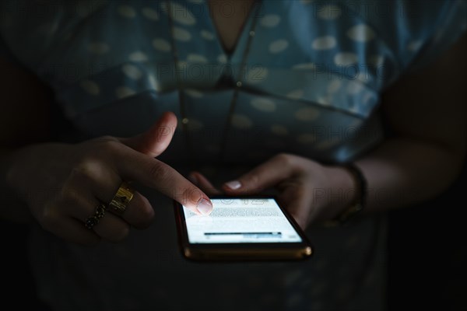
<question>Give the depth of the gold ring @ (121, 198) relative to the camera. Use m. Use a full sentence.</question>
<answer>Along the camera's viewing axis, the gold ring @ (121, 198) is 0.419 m out.</answer>
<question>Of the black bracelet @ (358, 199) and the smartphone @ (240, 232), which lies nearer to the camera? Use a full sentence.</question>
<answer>Between the smartphone @ (240, 232) and the black bracelet @ (358, 199), the nearer to the camera turns out to be the smartphone.</answer>
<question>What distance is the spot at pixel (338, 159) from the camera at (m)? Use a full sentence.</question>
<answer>The z-distance from the camera to the spot at pixel (338, 159) is 0.538 m.</answer>
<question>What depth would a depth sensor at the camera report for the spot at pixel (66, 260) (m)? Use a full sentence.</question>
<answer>The spot at pixel (66, 260) has a depth from the camera of 0.550 m.</answer>
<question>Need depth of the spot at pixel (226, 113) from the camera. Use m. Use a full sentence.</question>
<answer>Relative to the camera, the spot at pixel (226, 113) sits at a depth of 0.487 m.</answer>
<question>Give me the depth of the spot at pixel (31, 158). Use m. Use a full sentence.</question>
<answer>The camera is separated from the spot at pixel (31, 158) by 0.453 m.</answer>
